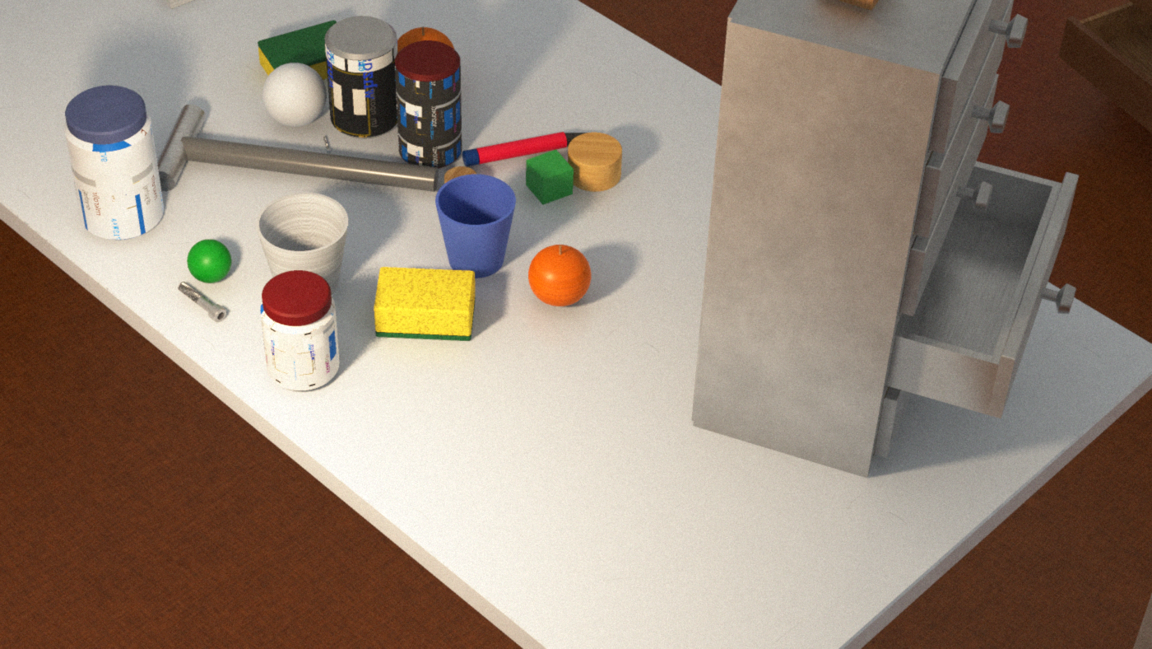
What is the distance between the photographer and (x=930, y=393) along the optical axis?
184.4cm

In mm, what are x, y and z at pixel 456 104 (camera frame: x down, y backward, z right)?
(-224, -2163, -122)

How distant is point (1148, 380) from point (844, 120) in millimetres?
536

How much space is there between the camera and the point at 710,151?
7.345 ft

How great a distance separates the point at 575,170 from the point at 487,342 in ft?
0.805

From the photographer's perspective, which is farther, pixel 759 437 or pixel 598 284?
pixel 598 284

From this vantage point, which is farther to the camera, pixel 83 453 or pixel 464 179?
pixel 83 453

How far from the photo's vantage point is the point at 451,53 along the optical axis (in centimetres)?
214.7

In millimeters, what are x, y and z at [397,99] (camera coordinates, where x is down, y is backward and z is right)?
(-229, -2163, -181)

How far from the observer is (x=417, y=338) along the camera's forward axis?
6.644ft

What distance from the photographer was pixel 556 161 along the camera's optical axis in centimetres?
216.6

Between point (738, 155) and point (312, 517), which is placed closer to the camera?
point (738, 155)

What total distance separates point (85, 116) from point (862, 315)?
0.776 m

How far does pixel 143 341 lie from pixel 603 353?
119.0 cm

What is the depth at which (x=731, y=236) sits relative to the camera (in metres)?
1.784

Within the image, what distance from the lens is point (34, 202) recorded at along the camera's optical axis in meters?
2.154

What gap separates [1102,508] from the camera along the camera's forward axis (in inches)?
111.85
